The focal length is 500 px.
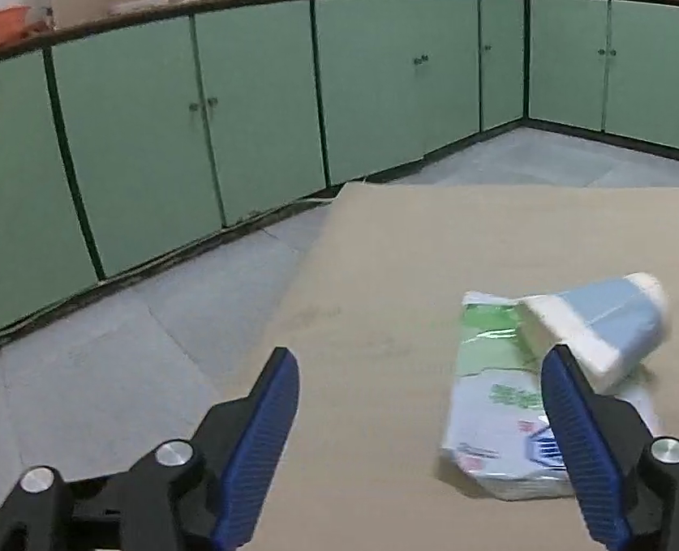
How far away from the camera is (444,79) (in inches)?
78.78

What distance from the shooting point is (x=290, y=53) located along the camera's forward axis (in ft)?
4.989

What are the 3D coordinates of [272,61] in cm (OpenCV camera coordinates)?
(-23.4, -68.2, 150.1)

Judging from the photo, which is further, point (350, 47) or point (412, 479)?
point (350, 47)

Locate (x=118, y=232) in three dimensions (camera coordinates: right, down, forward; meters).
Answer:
(-0.673, -0.112, 1.393)

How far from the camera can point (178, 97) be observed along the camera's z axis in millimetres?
1354

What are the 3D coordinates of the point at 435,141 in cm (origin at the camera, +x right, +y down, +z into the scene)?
(41.5, -58.9, 210.0)

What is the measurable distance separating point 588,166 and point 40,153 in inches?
82.22

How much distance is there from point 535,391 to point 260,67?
1.465 meters

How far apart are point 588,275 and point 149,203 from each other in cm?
133.1

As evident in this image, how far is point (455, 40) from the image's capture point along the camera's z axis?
1959 millimetres

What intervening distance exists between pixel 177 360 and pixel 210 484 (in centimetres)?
116.6

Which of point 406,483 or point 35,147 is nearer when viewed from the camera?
point 406,483

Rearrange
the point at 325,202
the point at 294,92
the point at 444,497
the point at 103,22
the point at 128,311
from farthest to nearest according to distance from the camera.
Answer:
the point at 325,202 → the point at 294,92 → the point at 128,311 → the point at 103,22 → the point at 444,497

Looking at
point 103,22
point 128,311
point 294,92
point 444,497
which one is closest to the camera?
point 444,497

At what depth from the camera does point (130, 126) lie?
4.259 feet

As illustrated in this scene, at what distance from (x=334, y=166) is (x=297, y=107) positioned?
0.937ft

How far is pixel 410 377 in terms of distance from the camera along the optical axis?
30.7 centimetres

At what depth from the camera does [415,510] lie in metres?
0.225

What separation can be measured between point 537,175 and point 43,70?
184.0 centimetres

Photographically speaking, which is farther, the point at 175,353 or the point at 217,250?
the point at 217,250

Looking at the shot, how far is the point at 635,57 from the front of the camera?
6.112 ft

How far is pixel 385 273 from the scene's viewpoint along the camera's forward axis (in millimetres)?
417
